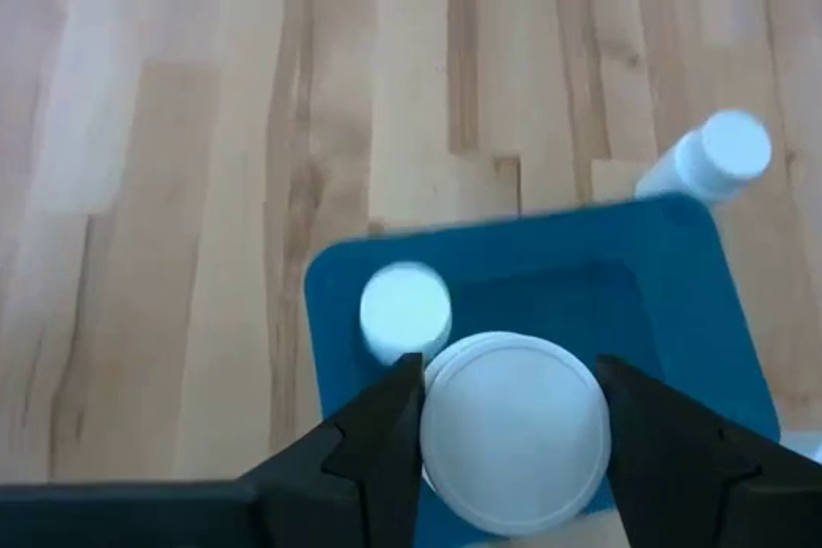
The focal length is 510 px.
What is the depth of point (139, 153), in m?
0.276
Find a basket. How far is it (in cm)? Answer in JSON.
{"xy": [588, 299], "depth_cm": 28.8}
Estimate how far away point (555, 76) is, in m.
0.321
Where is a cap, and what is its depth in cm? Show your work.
Pixel: (517, 425)
Edge pixels: (515, 334), (515, 536)
Span in pixels = 536 - 334 = 202 px
True span ≈ 3.5 cm
Depth = focal length * true span / span in pixels = 510 * 3.5 / 202 = 8.8 cm
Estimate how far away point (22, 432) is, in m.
0.238
